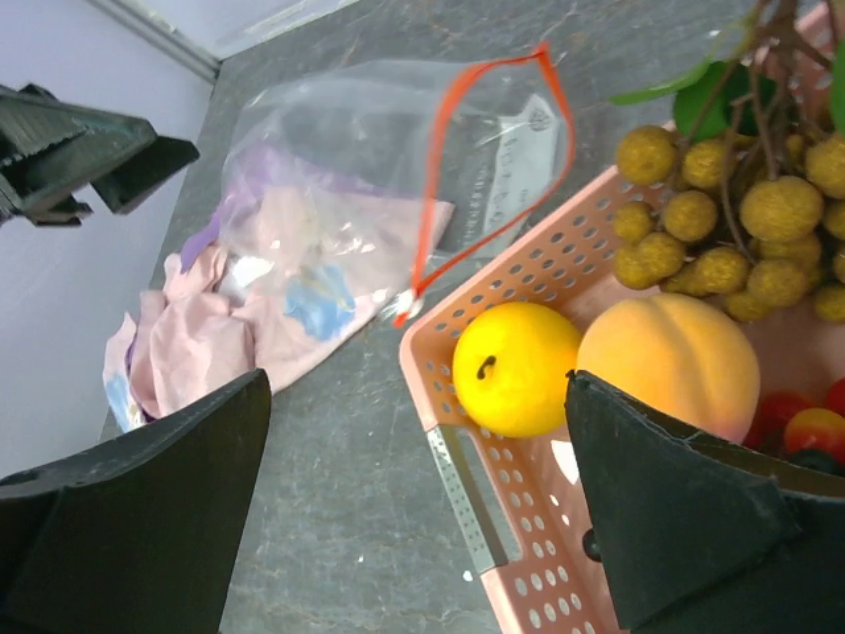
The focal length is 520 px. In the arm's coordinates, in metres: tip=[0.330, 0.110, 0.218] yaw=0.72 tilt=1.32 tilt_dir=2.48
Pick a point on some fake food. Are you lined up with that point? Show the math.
Fake food: pixel (668, 365)
Where the gripper would land if lowered vertically: (627, 446)
Offset right in the image ≈ 0.047 m
Offset up in the image ≈ 0.021 m
Image right, in the arm's axes = (cos(yaw), sin(yaw)) = (cos(0.72), sin(0.72)) = (0.752, 0.659)
Image up, in the arm's axes = (-sin(yaw), cos(yaw)) = (-0.659, 0.752)
Move = offset right · image right + offset up · image up = 0.047 · (0.752, 0.659) + 0.021 · (-0.659, 0.752) = (0.022, 0.047) m
Target = tip + move = (0.330, 0.110) + (0.022, 0.047) = (0.352, 0.157) m
Distance to move = √(0.022² + 0.047²) = 0.052 m
Lined up (within 0.02 m)? 0.052 ≥ 0.02, so no
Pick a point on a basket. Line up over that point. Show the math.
Basket: pixel (507, 530)
Where the gripper would land if lowered vertically: (627, 446)
Offset right in the image ≈ -0.061 m
Offset up in the image ≈ -0.046 m
Image right, in the arm's axes = (cos(yaw), sin(yaw)) = (cos(0.72), sin(0.72)) = (0.752, 0.659)
Image up, in the arm's axes = (-sin(yaw), cos(yaw)) = (-0.659, 0.752)
Move = offset right · image right + offset up · image up = -0.061 · (0.752, 0.659) + (-0.046) · (-0.659, 0.752) = (-0.016, -0.075) m
Target = tip + move = (0.330, 0.110) + (-0.016, -0.075) = (0.314, 0.035) m
Distance to move = √((-0.016)² + (-0.075)²) = 0.077 m
Lined up before the move (within 0.02 m)? 0.077 ≥ 0.02, so no
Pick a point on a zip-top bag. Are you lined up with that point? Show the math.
Zip-top bag: pixel (518, 148)
Where the gripper would land if lowered vertically: (627, 446)
Offset right in the image ≈ -0.050 m
Offset up in the image ≈ 0.238 m
Image right, in the arm's axes = (cos(yaw), sin(yaw)) = (cos(0.72), sin(0.72)) = (0.752, 0.659)
Image up, in the arm's axes = (-sin(yaw), cos(yaw)) = (-0.659, 0.752)
Move = offset right · image right + offset up · image up = -0.050 · (0.752, 0.659) + 0.238 · (-0.659, 0.752) = (-0.194, 0.146) m
Target = tip + move = (0.330, 0.110) + (-0.194, 0.146) = (0.136, 0.256) m
Distance to move = √((-0.194)² + 0.146²) = 0.243 m
Lined up (within 0.02 m)? 0.243 ≥ 0.02, so no
